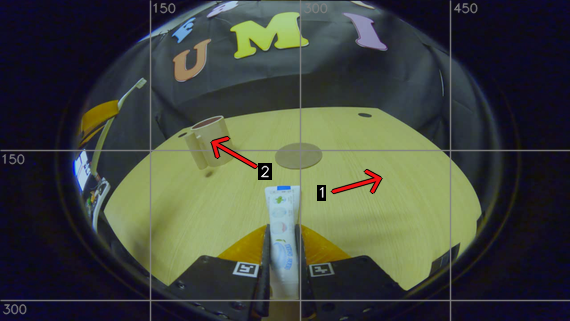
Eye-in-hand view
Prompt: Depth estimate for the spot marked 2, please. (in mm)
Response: approx. 247 mm

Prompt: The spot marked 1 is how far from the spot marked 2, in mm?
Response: approx. 300 mm

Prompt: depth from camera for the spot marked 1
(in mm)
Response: approx. 187 mm

